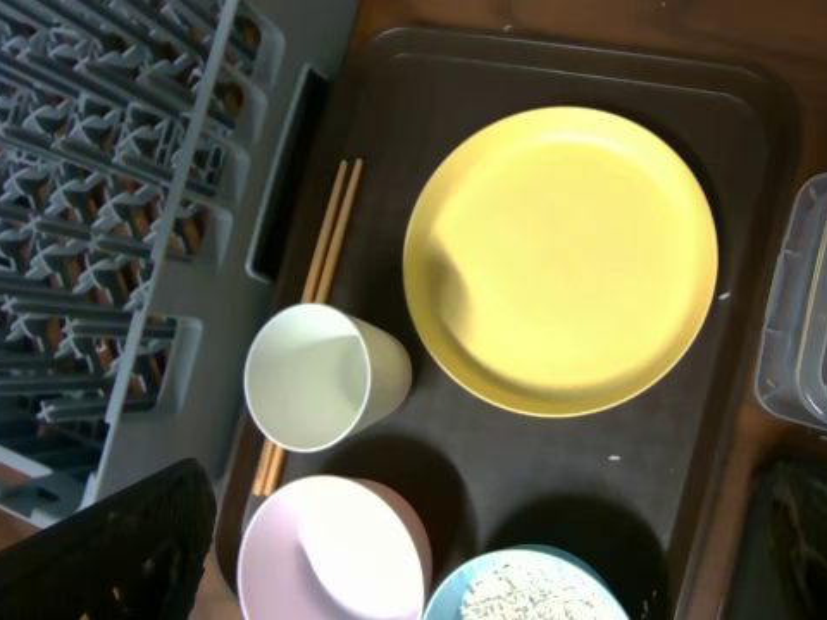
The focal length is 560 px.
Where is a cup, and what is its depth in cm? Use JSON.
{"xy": [326, 364], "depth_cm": 34.8}
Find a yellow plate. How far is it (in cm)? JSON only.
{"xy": [560, 240], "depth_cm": 34.7}
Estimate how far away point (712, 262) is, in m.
0.306
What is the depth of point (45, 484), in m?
0.345
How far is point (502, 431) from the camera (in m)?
0.347
